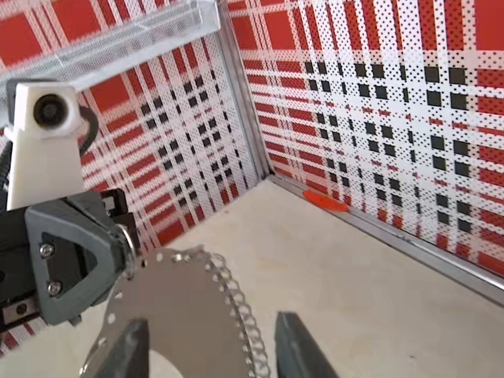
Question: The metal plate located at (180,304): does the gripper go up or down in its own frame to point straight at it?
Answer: Go down.

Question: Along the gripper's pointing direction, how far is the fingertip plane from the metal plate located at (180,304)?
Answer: 5.2 cm from the fingertips.

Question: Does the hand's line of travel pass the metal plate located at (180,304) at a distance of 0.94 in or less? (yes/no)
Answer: no

